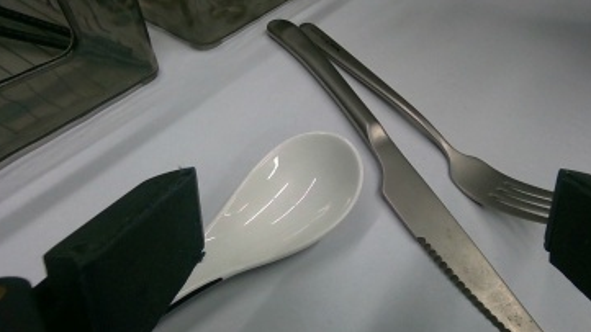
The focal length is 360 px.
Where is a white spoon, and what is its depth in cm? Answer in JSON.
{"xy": [295, 197], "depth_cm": 13.9}
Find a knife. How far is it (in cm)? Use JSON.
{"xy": [433, 226], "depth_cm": 14.6}
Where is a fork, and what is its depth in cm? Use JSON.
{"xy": [490, 187], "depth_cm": 16.2}
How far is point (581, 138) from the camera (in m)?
0.196
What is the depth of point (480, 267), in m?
0.137
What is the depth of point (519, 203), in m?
0.155
